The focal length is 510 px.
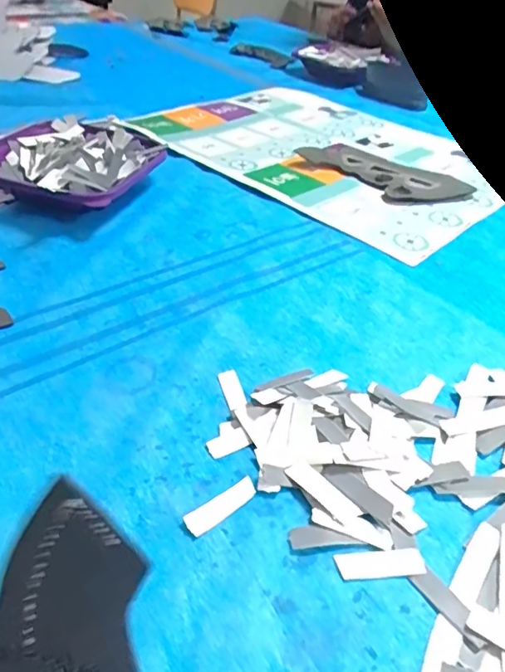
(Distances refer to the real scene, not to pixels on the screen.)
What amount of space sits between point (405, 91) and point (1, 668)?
82.4 centimetres

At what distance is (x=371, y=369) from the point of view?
378mm

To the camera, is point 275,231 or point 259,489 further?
point 275,231

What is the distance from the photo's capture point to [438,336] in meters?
0.410

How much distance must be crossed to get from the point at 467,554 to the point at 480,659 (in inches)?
2.06

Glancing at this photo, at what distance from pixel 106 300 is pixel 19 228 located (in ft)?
0.418

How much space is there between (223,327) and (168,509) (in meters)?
0.156

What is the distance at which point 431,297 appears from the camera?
0.444 meters

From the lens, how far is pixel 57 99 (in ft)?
1.889

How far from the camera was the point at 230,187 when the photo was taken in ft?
1.824

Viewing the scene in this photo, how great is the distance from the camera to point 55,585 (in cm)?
13.3

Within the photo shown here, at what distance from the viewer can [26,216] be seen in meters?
0.472

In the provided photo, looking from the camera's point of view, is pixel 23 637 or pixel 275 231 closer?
pixel 23 637

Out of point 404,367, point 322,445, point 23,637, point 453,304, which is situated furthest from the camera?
point 453,304

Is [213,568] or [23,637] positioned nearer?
[23,637]

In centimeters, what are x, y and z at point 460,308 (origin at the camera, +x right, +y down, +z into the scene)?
(17.8, -2.4, 43.6)

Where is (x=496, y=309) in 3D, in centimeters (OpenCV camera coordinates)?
(20.9, -2.3, 43.6)

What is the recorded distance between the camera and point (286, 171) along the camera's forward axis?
0.576 m

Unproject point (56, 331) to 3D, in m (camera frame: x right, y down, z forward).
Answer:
(-0.149, -0.003, 0.389)

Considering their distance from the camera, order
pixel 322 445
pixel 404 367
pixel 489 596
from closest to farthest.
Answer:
1. pixel 489 596
2. pixel 322 445
3. pixel 404 367

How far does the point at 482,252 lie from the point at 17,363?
16.71 inches

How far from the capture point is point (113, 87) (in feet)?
2.204

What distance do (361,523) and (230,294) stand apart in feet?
0.714
